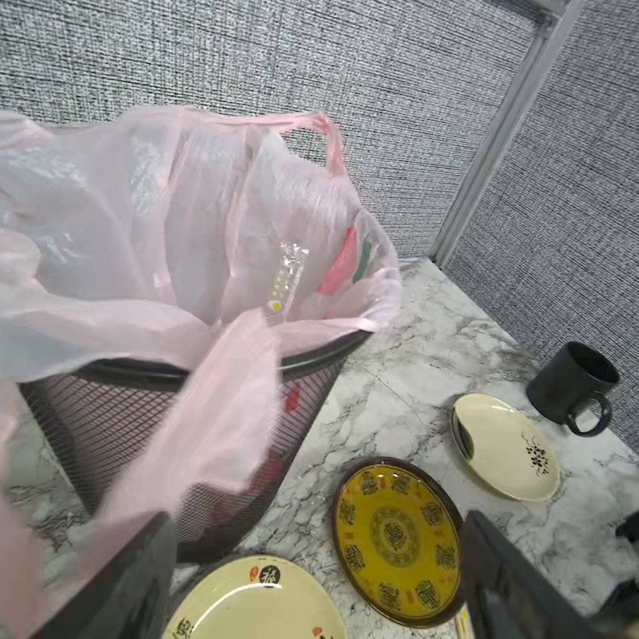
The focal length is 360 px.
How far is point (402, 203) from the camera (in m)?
0.744
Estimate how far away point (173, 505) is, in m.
0.088
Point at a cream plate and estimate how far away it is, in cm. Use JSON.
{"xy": [510, 458], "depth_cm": 47.3}
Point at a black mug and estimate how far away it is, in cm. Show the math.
Location: (578, 376)
Opposite edges: (552, 421), (608, 360)
Apparent size = sqrt((608 - 552)**2 + (421 - 360)**2) = 83 px
Physical size ~ 11.9 cm
Depth = focal length * physical size / apparent size = 360 * 11.9 / 83 = 51.6 cm
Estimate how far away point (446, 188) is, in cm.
77.3
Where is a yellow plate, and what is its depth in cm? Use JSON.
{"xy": [396, 520], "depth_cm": 37.5}
